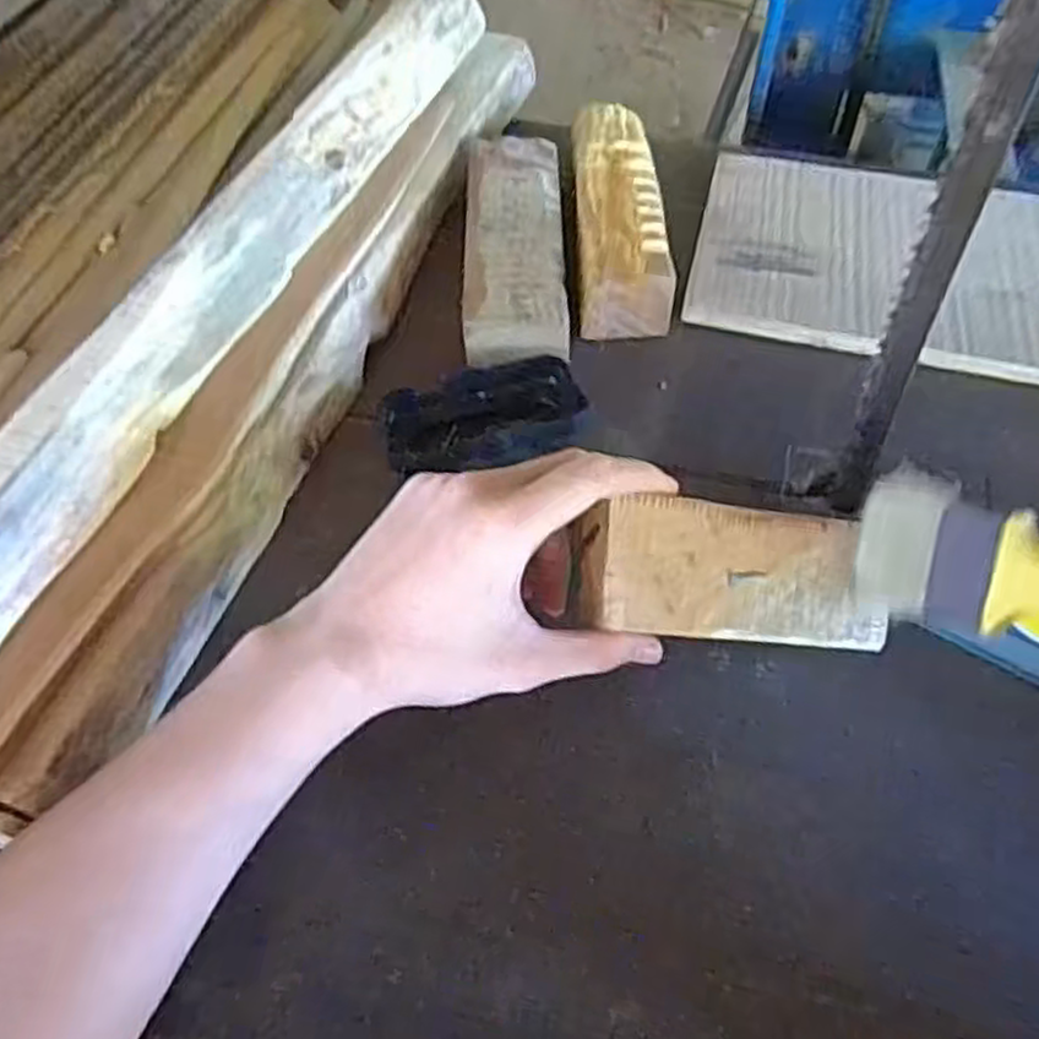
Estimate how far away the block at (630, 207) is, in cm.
58.1
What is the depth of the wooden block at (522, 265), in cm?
55.4
